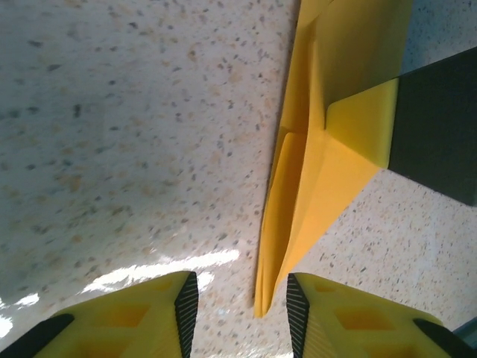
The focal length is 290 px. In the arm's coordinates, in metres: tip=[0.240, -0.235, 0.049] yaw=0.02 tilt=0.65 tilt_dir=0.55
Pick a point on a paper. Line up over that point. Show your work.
Paper: at (350, 41)
Spot straight below the gripper: (192, 245)
Gap right in the picture ≈ 0.093 m
Gap up in the picture ≈ 0.096 m
Picture right, in the arm's axes = (cos(yaw), sin(yaw)) = (cos(0.02), sin(0.02)) = (1.000, 0.020)
Picture up, in the arm's axes = (-sin(yaw), cos(yaw)) = (-0.020, 1.000)
Move = gap right * picture right + gap up * picture up = 0.093 * (1.000, 0.020) + 0.096 * (-0.020, 1.000) = (0.091, 0.098) m
New position = tip + move = (0.240, -0.235) + (0.091, 0.098) = (0.331, -0.137) m
Distance to move = sqrt(0.091^2 + 0.098^2) = 0.134 m
Already lined up (within 0.02 m)? 0.134 >= 0.02, so no
